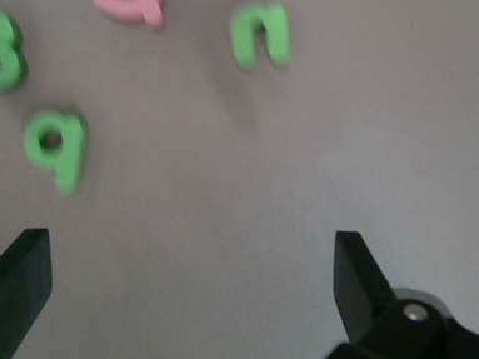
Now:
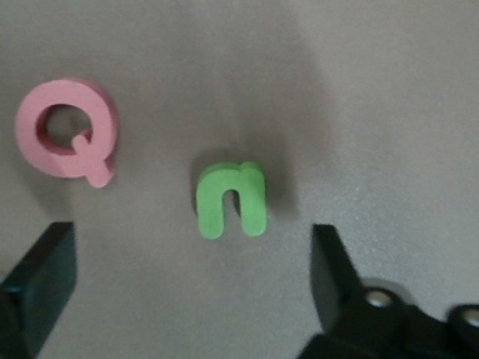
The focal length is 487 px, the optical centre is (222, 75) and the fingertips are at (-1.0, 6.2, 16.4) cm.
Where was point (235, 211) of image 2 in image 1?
[262, 45]
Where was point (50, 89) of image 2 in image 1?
out of view
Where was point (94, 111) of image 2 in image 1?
out of view
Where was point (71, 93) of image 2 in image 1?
out of view
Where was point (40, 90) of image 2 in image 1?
out of view
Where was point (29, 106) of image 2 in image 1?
out of view
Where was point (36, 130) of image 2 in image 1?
out of view
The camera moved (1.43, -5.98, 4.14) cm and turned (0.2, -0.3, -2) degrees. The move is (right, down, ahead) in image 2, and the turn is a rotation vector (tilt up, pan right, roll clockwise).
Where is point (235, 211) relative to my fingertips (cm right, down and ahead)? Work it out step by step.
Same point in image 1: (262, 45)
Lens distortion: small
Corrected for the turn = (262, 45) rotated by (-0.2, 0.3, 2) degrees = (266, 48)
Disparity in y = 48 − 211 = -163 px
Pixels from centre = 48 − 75 = -27 px
Depth = (focal length × move down − pixels from centre × move ahead) ÷ disparity = (487 × (-5.98) − (-27) × 4.14) ÷ (-163) = (-2912.26 − (-111.78)) ÷ (-163) = -2800.48 ÷ (-163) = 17.2 cm
Right of the camera = (x − centre x) × depth ÷ focal length = (235 − 222) × 17.2 ÷ 487 = 0.5 cm
Down from the camera = (y − centre y) × depth ÷ focal length = (211 − 75) × 17.2 ÷ 487 = 4.8 cm
Offset = (right, down, depth) − fingertips = (0.5, 4.8, 17.2) − (-1.0, 6.2, 16.4) = (1.5, -1.4, 0.8) cm
Would the fingertips close on that exact spot? maybe
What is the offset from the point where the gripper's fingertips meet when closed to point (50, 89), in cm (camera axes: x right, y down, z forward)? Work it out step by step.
Same point in image 1: out of view, so can't triangulate
Depth by eye ≈ 15.9 cm
Right of the camera = (x − centre x) × depth ÷ focal length = (50 − 222) × 15.9 ÷ 487 = -5.6 cm
Down from the camera = (y − centre y) × depth ÷ focal length = (89 − 75) × 15.9 ÷ 487 = 0.5 cm
Offset = (right, down, depth) − fingertips = (-5.6, 0.5, 15.9) − (-1.0, 6.2, 16.4) = (-4.6, -5.7, -0.5) cm
Would the fingertips close on that exact spot? no
